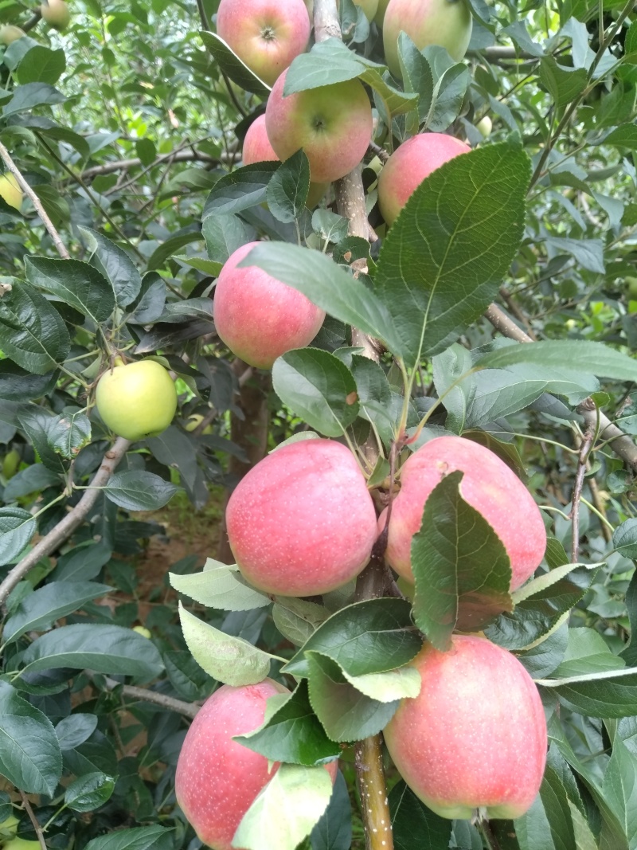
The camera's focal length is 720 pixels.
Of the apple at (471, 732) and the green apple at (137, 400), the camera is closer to the apple.
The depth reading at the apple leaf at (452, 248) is 0.317 m.
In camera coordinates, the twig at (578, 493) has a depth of 0.467 m.
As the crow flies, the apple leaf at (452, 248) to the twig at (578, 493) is 0.223 m.
